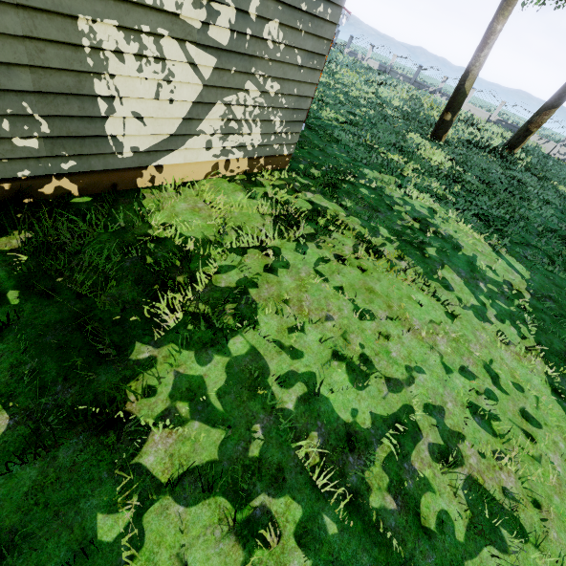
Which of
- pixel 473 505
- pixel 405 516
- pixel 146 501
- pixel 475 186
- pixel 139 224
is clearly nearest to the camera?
pixel 146 501

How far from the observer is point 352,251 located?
5.67m

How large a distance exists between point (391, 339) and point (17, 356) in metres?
4.21

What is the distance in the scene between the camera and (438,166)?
1163cm

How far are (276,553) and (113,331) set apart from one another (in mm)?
2402

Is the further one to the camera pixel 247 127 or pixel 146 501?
pixel 247 127

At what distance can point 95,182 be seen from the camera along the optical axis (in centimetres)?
442

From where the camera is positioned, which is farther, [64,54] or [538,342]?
[538,342]

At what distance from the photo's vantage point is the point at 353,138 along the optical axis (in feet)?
37.5

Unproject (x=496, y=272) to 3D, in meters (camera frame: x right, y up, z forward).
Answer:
(4.78, 0.23, 6.98)

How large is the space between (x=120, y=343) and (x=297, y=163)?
645 centimetres

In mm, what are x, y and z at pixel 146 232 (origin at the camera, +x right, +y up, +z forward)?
(-1940, 717, 4288)

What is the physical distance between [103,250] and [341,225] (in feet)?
14.1

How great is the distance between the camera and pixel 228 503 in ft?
7.97

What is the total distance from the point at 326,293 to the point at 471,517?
2.85 metres

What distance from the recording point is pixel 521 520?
3.11 metres

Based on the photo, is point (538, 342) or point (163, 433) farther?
point (538, 342)

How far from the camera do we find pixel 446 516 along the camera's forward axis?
290 cm

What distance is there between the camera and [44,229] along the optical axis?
11.9 feet

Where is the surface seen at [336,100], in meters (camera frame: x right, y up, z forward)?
(2.69, 9.27, 15.42)

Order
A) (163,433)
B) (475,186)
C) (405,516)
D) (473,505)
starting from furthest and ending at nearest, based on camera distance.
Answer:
(475,186) > (473,505) > (405,516) > (163,433)

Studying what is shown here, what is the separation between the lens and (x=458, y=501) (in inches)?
120

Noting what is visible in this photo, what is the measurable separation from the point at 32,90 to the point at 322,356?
4.45m
